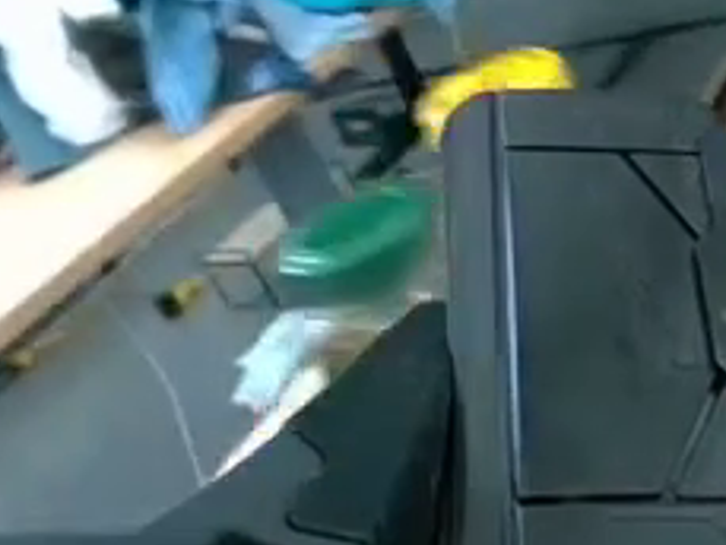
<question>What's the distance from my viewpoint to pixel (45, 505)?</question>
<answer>2.23m.</answer>
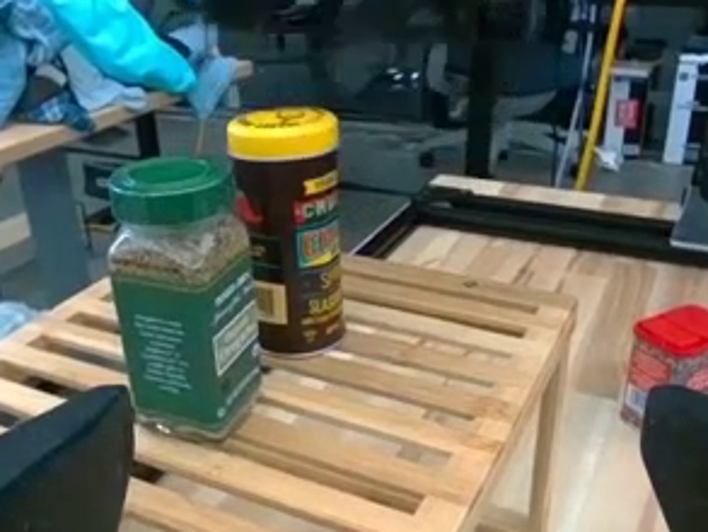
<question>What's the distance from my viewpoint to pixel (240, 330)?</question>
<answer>0.31m.</answer>
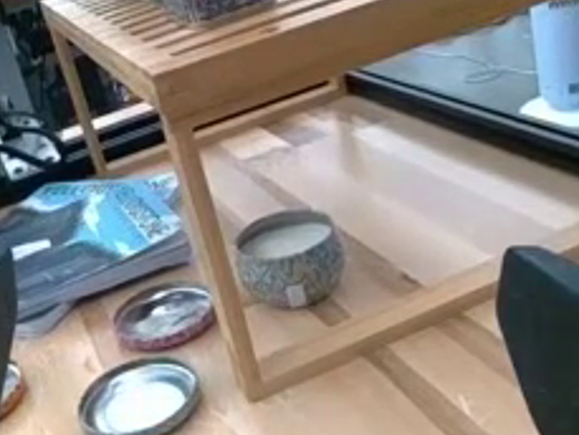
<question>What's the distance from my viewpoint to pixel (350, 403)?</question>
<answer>0.38m.</answer>
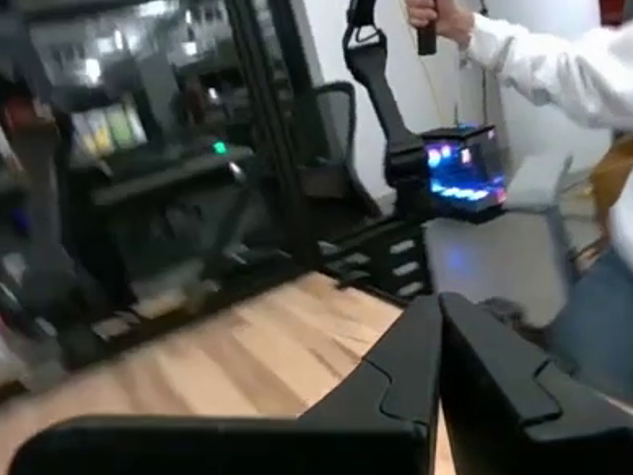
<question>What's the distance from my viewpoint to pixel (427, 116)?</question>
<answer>3.22m.</answer>
